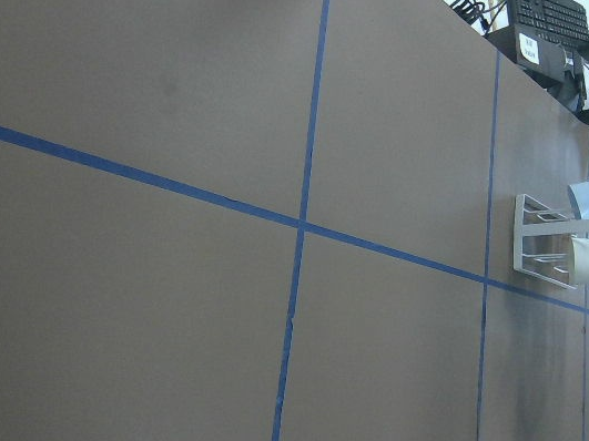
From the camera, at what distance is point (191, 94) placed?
0.48m

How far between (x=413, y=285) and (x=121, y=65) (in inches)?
17.82

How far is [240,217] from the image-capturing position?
1.678ft

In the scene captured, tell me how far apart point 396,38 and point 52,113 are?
0.48m

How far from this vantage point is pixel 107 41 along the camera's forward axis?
0.43 m

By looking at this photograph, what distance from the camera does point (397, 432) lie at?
2.118ft

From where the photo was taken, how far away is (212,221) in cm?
48.9

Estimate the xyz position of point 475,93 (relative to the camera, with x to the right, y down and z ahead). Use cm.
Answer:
(28.9, -20.3, 84.1)

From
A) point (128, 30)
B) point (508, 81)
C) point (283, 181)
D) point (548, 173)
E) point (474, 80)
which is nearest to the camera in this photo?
point (128, 30)

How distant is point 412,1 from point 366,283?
409mm

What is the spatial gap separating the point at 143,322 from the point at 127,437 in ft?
0.31

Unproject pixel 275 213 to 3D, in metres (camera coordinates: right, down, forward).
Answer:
(-0.020, -0.008, 0.543)

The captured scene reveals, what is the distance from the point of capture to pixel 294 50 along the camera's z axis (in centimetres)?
58.0

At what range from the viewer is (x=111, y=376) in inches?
16.22

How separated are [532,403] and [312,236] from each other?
58.1cm

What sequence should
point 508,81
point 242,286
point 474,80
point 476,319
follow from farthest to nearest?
point 508,81
point 474,80
point 476,319
point 242,286

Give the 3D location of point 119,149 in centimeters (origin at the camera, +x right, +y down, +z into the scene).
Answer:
(-14.8, -6.1, 43.3)

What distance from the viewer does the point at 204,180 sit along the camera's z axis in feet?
1.60

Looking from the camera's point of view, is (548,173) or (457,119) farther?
(548,173)

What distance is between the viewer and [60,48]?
16.04 inches

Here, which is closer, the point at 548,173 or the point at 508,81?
the point at 508,81

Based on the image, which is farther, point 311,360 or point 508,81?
point 508,81

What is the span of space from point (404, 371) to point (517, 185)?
1.423 feet
